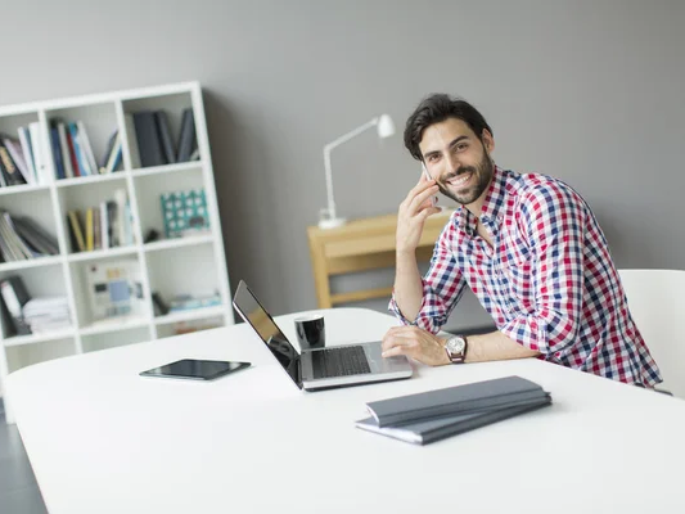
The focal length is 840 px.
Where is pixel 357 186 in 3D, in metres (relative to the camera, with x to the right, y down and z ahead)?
(0.08, -0.39, 4.61)

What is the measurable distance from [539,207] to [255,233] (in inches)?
115

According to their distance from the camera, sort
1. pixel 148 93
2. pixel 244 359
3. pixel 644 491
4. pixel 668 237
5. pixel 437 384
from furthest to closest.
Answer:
pixel 668 237
pixel 148 93
pixel 244 359
pixel 437 384
pixel 644 491

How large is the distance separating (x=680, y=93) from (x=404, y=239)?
333 centimetres

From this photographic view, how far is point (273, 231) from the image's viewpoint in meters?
4.58

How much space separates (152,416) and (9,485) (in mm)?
2023

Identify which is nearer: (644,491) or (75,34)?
(644,491)

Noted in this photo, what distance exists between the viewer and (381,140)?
15.1ft

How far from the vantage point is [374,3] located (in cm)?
454

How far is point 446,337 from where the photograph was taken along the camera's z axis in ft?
6.24

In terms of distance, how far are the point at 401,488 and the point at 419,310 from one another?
3.48ft

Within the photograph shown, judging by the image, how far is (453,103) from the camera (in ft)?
6.68

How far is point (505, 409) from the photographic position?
1.31 metres

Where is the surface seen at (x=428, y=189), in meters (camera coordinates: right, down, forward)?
(0.21, -0.16, 2.05)

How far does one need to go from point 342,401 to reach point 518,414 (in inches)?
13.5

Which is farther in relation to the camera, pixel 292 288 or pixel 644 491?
pixel 292 288

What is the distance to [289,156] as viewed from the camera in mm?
4543

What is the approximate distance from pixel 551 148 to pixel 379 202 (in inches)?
40.1

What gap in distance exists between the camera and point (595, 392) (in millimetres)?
1406

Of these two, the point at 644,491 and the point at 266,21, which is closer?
the point at 644,491

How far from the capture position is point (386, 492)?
1.10 m

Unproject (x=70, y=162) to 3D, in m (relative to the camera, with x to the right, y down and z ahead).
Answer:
(-1.35, -0.47, 4.12)

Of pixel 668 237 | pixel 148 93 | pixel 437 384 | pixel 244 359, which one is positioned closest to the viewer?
pixel 437 384
